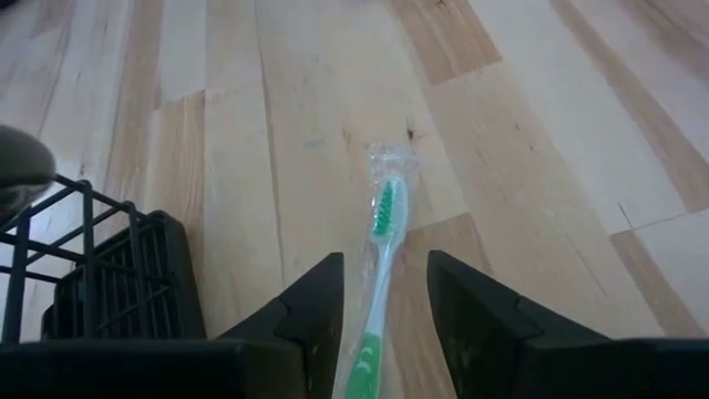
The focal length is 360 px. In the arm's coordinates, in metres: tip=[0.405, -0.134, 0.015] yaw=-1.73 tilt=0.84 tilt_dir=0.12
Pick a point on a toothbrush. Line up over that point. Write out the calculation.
Toothbrush: pixel (388, 233)
Going straight down, the gripper lands at: (404, 282)
Error right in the picture ≈ -0.005 m
Error up in the picture ≈ 0.018 m
Picture right, in the arm's axes = (cos(yaw), sin(yaw)) = (cos(-1.73), sin(-1.73)) = (-0.159, -0.987)
Picture up, in the arm's axes = (-sin(yaw), cos(yaw)) = (0.987, -0.159)
Move = error right × picture right + error up × picture up = -0.005 × (-0.159, -0.987) + 0.018 × (0.987, -0.159) = (0.019, 0.002) m
Goal = tip + move = (0.405, -0.134) + (0.019, 0.002) = (0.424, -0.132) m
Distance to move = √(0.019² + 0.002²) = 0.019 m
Already lined up (within 0.02 m)? 0.019 < 0.02, so yes
